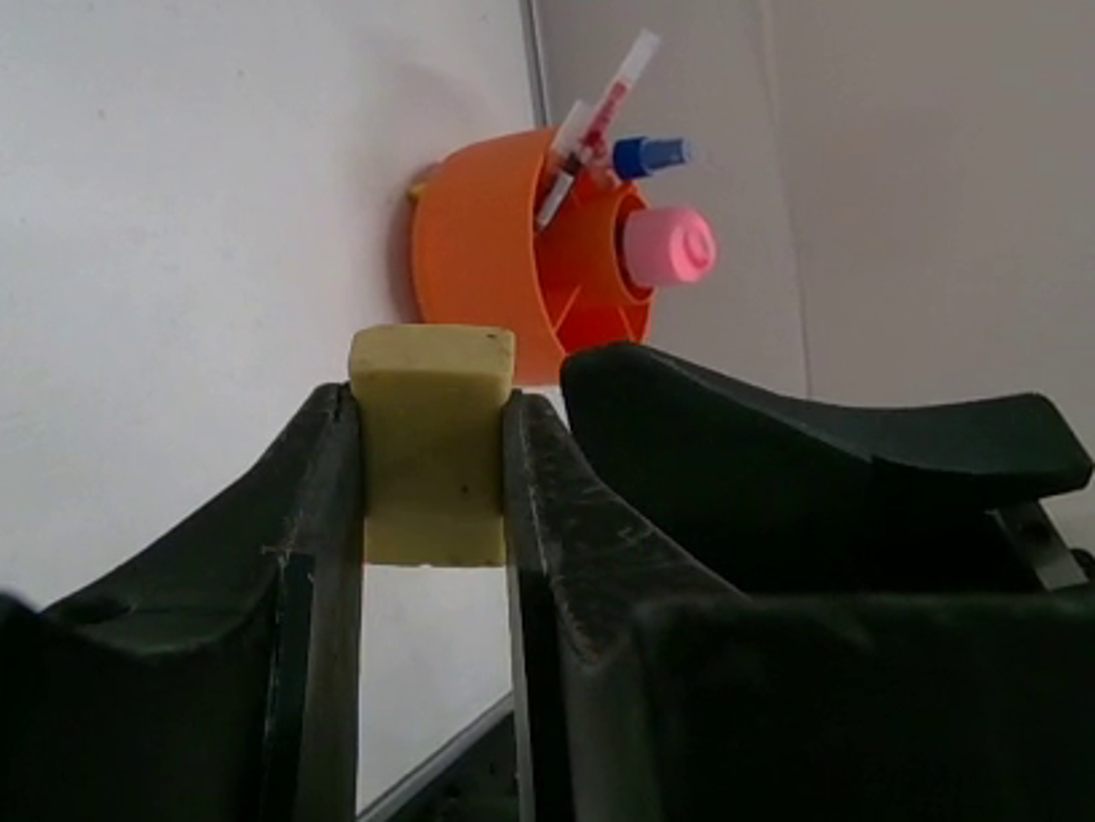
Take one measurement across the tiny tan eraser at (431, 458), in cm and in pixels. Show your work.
Real size ≈ 3.4 cm
Opposite edges: (431, 325), (431, 563)
Size in the image = 563 − 325 = 238 px
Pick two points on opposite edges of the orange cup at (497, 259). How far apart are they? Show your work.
Real size ≈ 11.2 cm
Opposite edges: (412, 264), (618, 252)
Size in the image = √((618 − 412)² + (264 − 252)²) = 206 px
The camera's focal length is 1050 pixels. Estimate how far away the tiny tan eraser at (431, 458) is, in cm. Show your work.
Distance = focal length × real size ÷ size in the image = 1050 × 3.4 ÷ 238 = 15.0 cm
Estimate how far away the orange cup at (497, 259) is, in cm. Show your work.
Distance = focal length × real size ÷ size in the image = 1050 × 11.2 ÷ 206 = 57.1 cm
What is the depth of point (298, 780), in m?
0.09
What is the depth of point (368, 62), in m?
0.58
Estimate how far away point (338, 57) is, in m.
0.56
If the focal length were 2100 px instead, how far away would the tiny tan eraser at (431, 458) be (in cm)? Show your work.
Distance = focal length × real size ÷ size in the image = 2100 × 3.4 ÷ 238 = 30.0 cm
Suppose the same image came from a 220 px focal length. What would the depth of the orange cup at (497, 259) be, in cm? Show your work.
Distance = focal length × real size ÷ size in the image = 220 × 11.2 ÷ 206 = 12.0 cm
